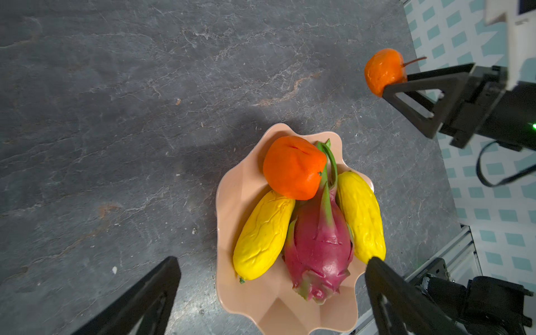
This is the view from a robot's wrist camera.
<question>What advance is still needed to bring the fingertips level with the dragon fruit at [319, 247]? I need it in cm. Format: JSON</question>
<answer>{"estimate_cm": 8.7}</answer>
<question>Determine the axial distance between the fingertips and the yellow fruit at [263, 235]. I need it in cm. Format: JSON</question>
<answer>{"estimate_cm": 8.9}</answer>
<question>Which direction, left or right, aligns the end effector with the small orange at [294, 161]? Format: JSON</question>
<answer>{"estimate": "right"}</answer>
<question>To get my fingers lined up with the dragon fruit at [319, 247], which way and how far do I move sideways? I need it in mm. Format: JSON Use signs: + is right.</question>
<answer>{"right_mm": 57}</answer>
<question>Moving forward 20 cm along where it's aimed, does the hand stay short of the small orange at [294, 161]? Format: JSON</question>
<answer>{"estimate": false}</answer>
